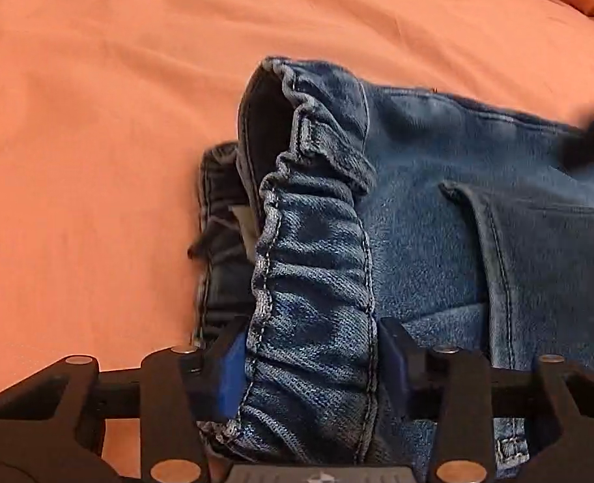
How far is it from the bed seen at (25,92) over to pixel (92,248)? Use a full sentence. From the bed seen at (25,92) to pixel (92,248) it is 11.9 centimeters.
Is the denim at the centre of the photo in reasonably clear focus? Yes, the stitching and gathers in the denim can be seen fairly clearly.
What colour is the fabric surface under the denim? The fabric surface is orange.
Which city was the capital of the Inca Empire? Cusco was the capital of the Inca Empire.
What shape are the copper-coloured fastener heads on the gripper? The fastener heads are round.
